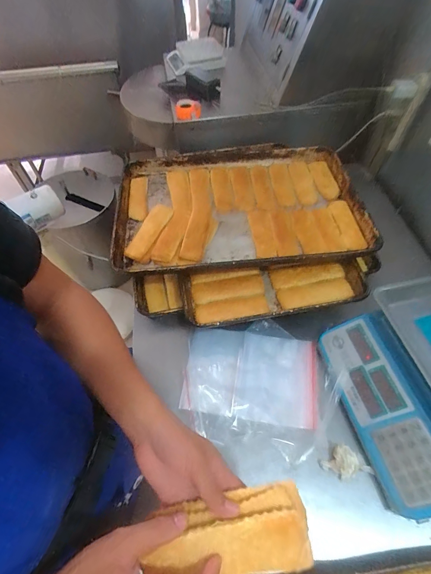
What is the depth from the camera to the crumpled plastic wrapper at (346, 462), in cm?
53.4
